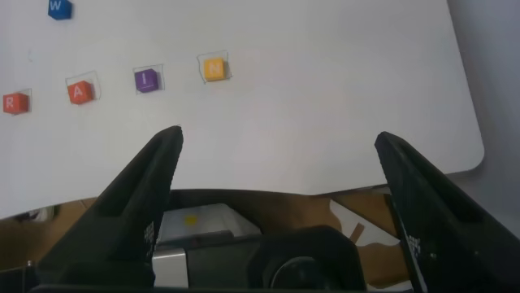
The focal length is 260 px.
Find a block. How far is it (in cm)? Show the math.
Location: (15, 100)
Edge pixels: (16, 93), (16, 113)
Span in the image = 113 - 93 = 20 px
Actual span ≈ 3.4 cm
Distance = focal length * actual span / span in the image = 260 * 3.4 / 20 = 44.2 cm
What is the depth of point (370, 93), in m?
0.385
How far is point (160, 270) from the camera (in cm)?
36.7
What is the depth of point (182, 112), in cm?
41.6
